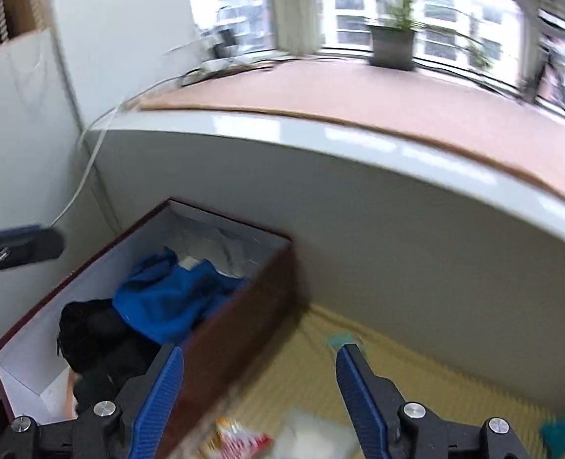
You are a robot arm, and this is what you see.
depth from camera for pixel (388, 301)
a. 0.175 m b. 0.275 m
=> b
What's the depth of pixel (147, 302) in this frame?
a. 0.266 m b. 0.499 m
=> a
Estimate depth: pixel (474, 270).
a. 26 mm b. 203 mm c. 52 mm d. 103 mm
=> b
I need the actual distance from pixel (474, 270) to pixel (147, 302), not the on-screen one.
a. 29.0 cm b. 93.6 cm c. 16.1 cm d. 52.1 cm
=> a
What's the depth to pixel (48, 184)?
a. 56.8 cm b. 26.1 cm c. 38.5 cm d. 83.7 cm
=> c
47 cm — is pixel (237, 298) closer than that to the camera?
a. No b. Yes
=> b
